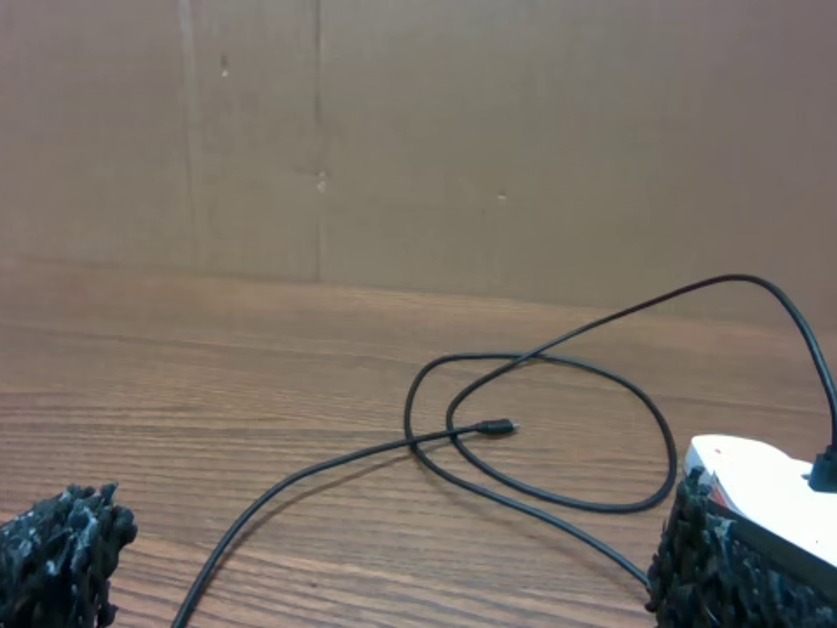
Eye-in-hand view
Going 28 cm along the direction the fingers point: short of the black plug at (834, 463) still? No
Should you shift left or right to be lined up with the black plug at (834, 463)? Right
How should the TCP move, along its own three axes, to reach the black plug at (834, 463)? Right 21.5 cm, down 11.0 cm, forward 14.8 cm
